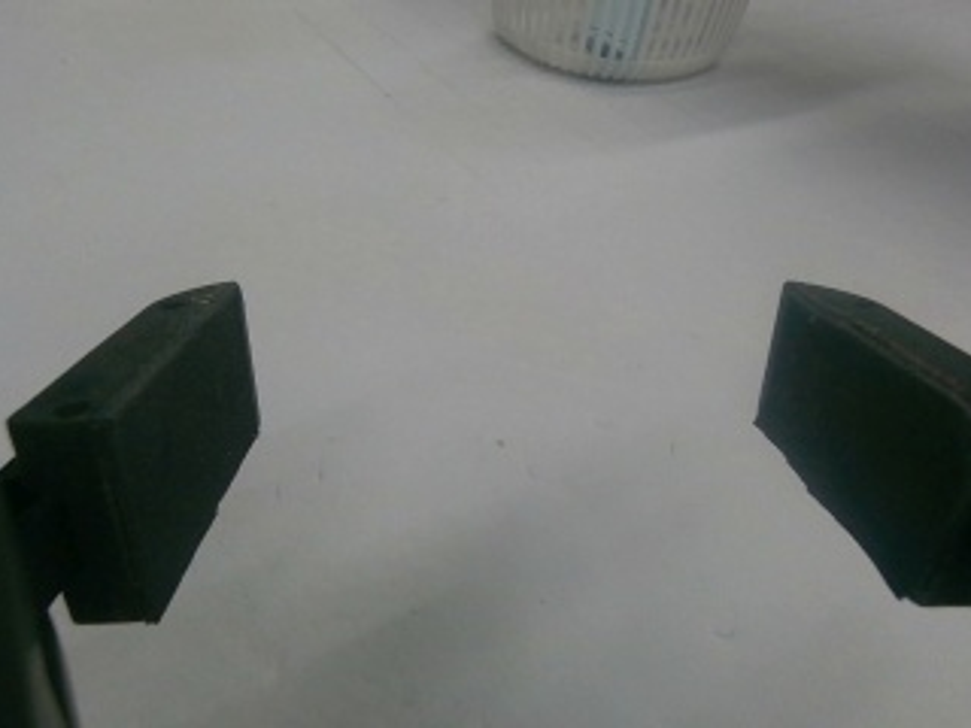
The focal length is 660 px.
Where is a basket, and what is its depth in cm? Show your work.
Pixel: (605, 37)
Opposite edges: (508, 40), (726, 40)
Size in the image = 726 − 508 = 218 px
Physical size ≈ 10.6 cm
Distance from the camera = focal length × physical size ÷ size in the image = 660 × 10.6 ÷ 218 = 32.1 cm
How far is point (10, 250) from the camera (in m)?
0.183
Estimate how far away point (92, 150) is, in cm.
22.1
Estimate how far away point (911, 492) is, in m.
0.075
